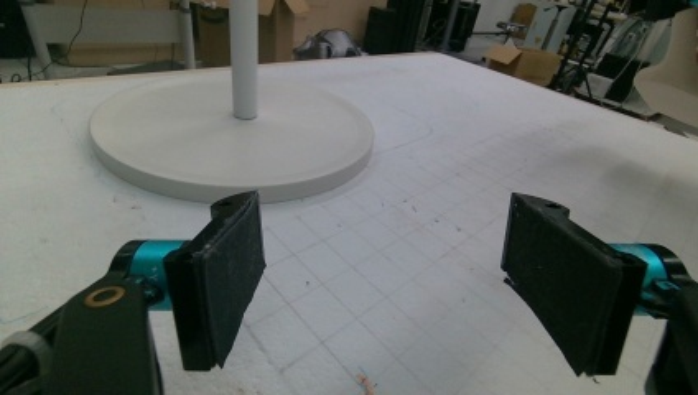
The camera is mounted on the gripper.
**Question:** Looking at this photo, would you say the mat @ [428, 247] is nearer to the camera than the point at [37, 354]?
**Answer:** nope

**Question:** What distance separates the point at [446, 239] from the camera? No need to be exact.
**Answer:** 215 mm

**Question:** Distance from the point at [583, 137] to the mat @ [428, 247]? No need to be exact.
**Answer:** 313 mm

**Question:** What's the camera depth reading for the point at [152, 302]? No need to be exact.
**Answer:** 73 mm

**Question:** Estimate how far the point at [152, 302] lies from the point at [446, 239] in the physical scene. No need to be exact.
**Answer:** 173 mm

**Question:** What's the depth to the point at [486, 208]? No need to be exact.
**Answer:** 250 mm

